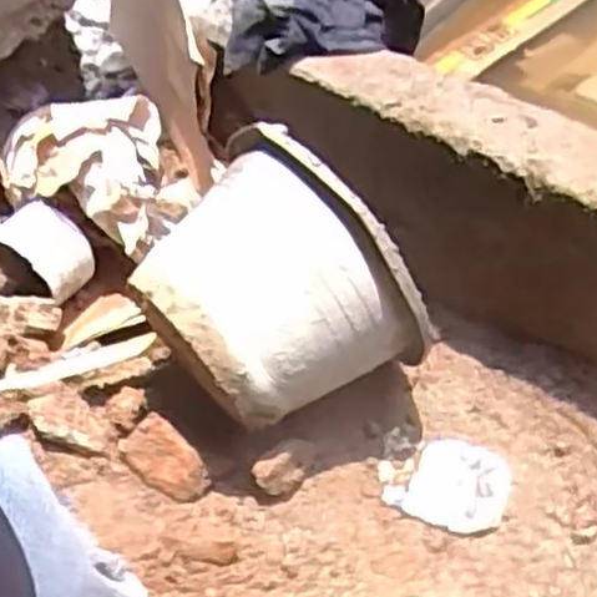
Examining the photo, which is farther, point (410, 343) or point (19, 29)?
point (19, 29)

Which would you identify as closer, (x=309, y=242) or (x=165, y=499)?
(x=309, y=242)

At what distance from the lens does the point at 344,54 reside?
804mm

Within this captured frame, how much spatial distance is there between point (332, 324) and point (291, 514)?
16.0cm

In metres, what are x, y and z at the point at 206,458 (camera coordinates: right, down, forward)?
(-0.074, 0.128, 0.734)

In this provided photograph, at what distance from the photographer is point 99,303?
2.741ft

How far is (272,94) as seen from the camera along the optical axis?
0.805 metres

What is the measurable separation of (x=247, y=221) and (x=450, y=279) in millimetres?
207

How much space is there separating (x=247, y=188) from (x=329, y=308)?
0.118 metres

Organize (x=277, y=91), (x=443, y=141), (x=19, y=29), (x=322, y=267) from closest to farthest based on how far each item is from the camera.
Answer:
(x=322, y=267)
(x=443, y=141)
(x=277, y=91)
(x=19, y=29)

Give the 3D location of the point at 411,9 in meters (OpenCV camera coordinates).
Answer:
(0.101, -0.258, 0.823)

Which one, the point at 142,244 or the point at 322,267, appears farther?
the point at 142,244

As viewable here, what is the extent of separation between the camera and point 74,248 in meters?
0.808

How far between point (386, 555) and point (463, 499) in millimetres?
76

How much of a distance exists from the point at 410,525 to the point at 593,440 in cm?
16.0

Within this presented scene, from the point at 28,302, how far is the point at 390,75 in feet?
1.215

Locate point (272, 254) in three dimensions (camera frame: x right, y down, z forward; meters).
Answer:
(-0.019, -0.032, 0.663)

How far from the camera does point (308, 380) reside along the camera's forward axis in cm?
68.1

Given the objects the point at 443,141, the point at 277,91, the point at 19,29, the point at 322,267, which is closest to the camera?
the point at 322,267

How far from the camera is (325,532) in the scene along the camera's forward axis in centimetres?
70.5

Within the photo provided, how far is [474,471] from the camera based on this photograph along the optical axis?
73.5cm

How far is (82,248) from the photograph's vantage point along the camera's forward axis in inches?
31.94

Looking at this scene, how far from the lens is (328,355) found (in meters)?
0.670
